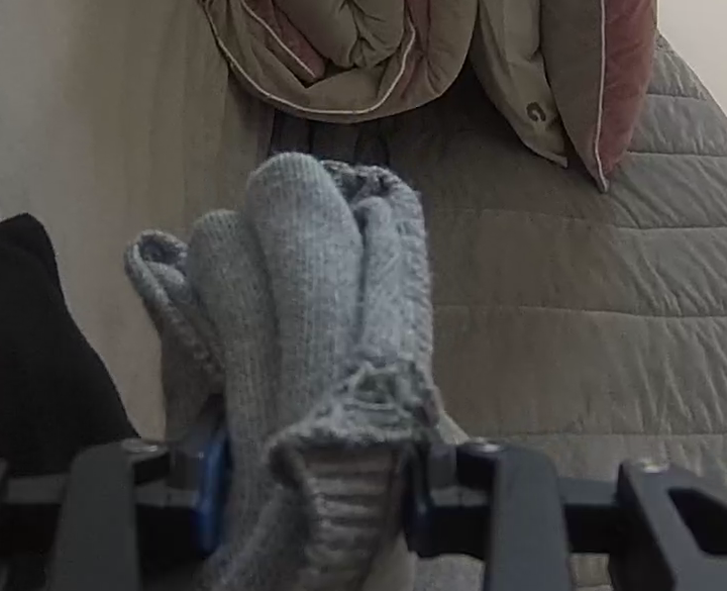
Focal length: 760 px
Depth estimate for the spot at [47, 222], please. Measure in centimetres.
approximately 33.4cm

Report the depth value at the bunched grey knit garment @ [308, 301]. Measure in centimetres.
approximately 13.2cm

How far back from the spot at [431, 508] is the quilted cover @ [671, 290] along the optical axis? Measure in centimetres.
approximately 62.7cm

